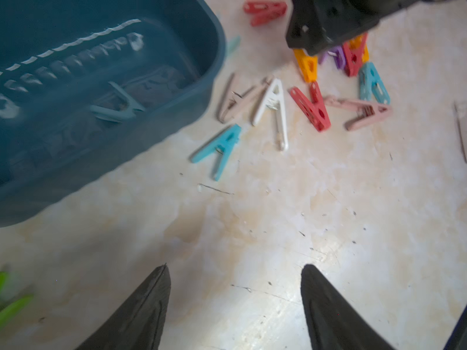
To face the orange clothespin @ (308,68) head-on, the hand should translate 92 millimetres right and 82 millimetres up.
To be level with the orange clothespin @ (308,68), the gripper must still advance 195 millimetres.
